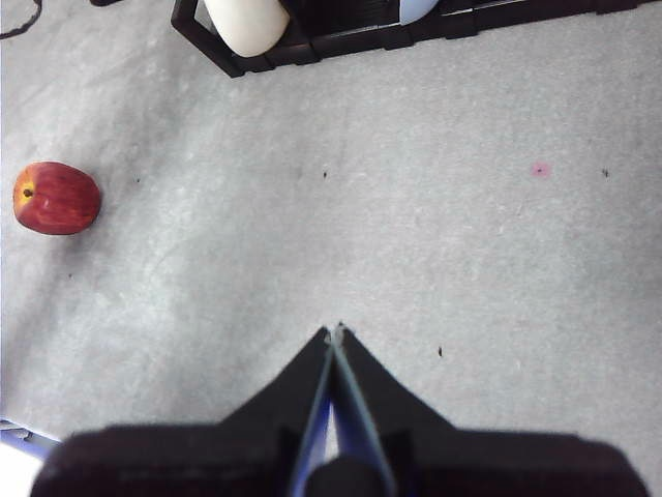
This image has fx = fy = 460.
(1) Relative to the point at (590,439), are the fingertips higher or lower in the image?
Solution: Higher.
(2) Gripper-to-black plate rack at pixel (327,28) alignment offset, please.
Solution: Left by 0.4 inches and up by 4.0 inches.
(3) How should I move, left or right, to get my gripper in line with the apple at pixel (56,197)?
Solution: Left.
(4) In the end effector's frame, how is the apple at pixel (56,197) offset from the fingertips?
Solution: Left by 10.5 inches, down by 1.7 inches and forward by 12.4 inches.
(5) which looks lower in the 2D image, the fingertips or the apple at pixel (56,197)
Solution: The fingertips.
